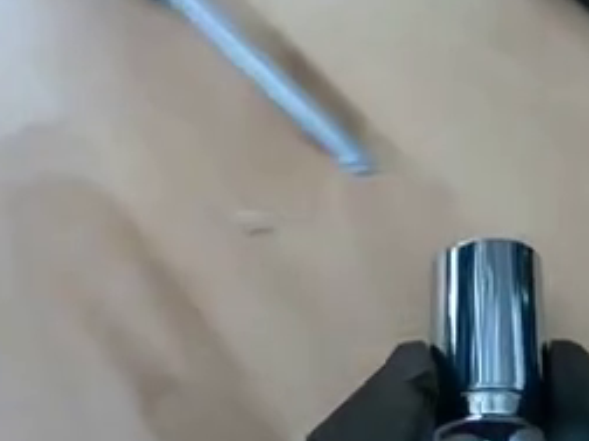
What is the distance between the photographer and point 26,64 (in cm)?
12.8

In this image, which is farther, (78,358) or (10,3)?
(10,3)

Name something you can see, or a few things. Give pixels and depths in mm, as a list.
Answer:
- short silver cylinder (489, 318): 86 mm

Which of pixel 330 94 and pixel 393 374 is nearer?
pixel 393 374

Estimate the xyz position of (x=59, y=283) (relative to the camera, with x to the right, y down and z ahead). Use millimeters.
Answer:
(-31, 9, 108)

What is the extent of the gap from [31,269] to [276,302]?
0.035 m

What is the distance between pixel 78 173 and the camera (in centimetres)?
11.6

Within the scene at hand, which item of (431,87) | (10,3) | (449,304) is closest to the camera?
(449,304)

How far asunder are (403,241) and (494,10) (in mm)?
46

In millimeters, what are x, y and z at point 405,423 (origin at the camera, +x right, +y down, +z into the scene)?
(11, 21, 76)

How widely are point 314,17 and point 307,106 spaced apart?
19 millimetres

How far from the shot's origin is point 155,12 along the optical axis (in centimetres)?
13.0

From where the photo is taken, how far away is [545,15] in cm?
11.8

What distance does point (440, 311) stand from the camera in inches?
3.58

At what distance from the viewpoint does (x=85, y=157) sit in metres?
0.117

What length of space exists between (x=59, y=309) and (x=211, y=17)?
52 mm

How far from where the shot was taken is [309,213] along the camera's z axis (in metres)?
0.105

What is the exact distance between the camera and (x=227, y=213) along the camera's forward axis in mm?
108
